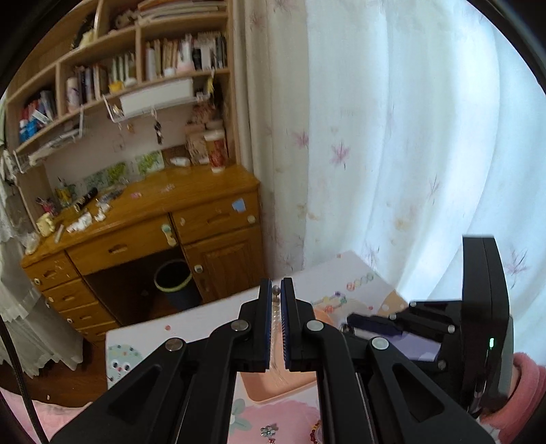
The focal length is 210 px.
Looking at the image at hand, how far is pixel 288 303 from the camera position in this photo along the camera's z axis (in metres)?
0.103

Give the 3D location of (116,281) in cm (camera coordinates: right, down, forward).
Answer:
(-84.3, 26.9, 89.2)

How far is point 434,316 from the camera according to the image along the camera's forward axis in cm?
13.3

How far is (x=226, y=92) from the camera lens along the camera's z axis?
0.799 meters

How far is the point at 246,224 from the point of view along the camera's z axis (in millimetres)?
835

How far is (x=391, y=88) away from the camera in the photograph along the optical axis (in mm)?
263

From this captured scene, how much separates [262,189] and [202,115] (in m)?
0.526

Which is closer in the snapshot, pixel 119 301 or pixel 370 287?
pixel 370 287

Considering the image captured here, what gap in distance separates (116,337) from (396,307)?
24.83 inches

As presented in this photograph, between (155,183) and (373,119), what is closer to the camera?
(373,119)

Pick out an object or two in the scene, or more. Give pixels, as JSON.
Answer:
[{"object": "pearl necklace", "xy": [275, 291]}]

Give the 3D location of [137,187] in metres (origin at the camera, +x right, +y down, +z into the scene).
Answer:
(-0.623, -0.204, 0.817)

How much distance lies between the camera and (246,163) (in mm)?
863

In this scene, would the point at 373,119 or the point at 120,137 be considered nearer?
the point at 373,119

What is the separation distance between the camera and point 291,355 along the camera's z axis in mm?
72

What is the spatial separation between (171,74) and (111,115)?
288 millimetres

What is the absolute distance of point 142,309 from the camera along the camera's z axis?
1105 millimetres

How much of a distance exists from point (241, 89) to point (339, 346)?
2.944 feet
